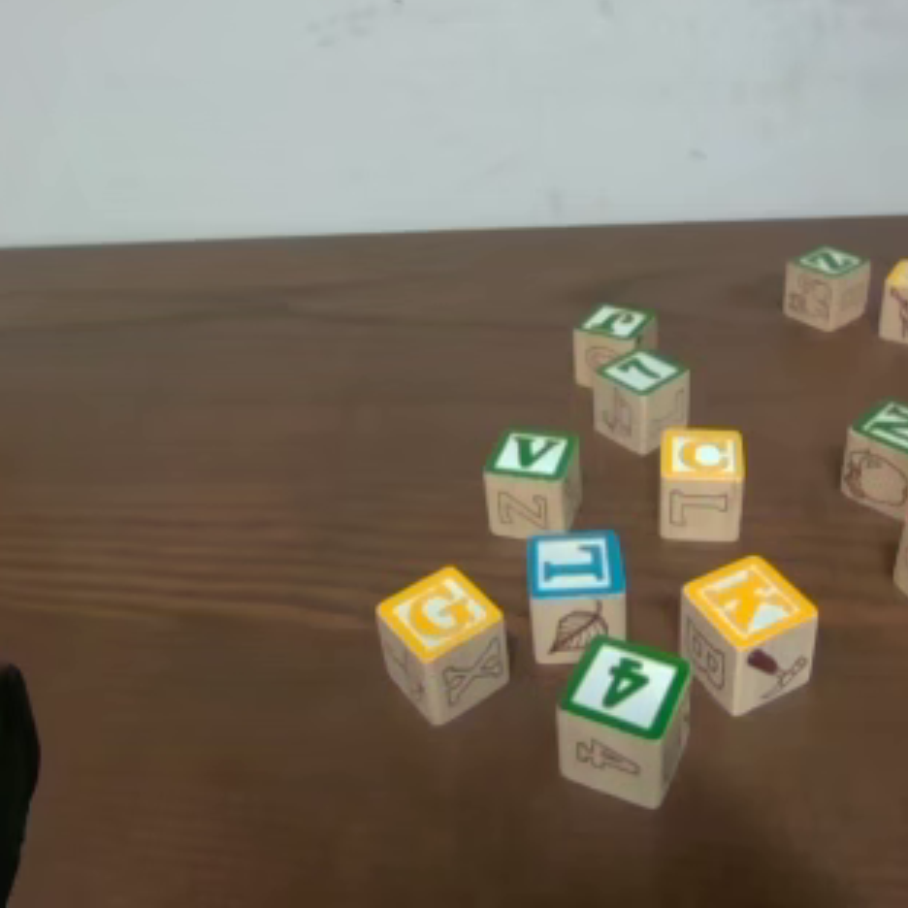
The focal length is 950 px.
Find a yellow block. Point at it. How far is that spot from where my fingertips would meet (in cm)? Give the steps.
Where the fingertips would meet: pixel (472, 720), depth ≈ 9.5 cm
Yellow block: pixel (749, 600), depth ≈ 28.5 cm
Ahead = object depth − fingertip depth = 28.5 − 9.5 = 19.0 cm
Right of the fingertips ≈ 8.2 cm
Down from the fingertips ≈ 3.1 cm
Total distance = √(ahead² + right² + down²) = √(19.0² + 8.2² + 3.1²) = 20.9 cm
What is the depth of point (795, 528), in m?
0.353
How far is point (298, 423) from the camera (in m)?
0.444
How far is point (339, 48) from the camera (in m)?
0.575
